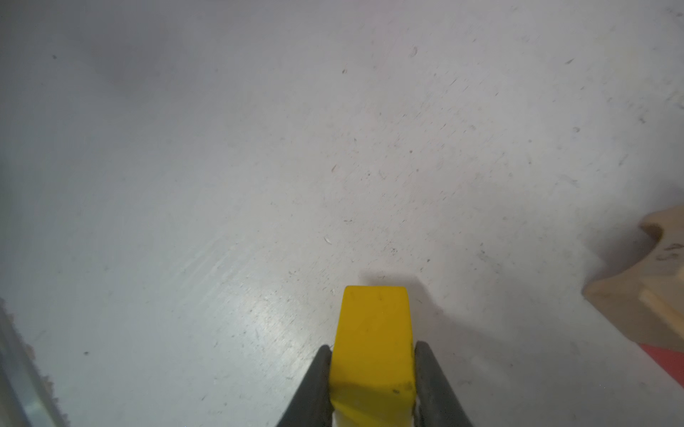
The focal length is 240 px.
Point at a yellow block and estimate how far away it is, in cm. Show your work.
Position in the image: (371, 363)
Edges: (332, 355), (413, 356)
Span in pixels = sqrt((413 - 332)**2 + (356 - 355)**2) = 81 px
Real span ~ 2.8 cm
Distance from the camera = focal length * real span / span in pixels = 240 * 2.8 / 81 = 8.3 cm
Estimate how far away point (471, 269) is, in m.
0.125
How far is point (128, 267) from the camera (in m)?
0.134
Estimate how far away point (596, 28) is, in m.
0.158
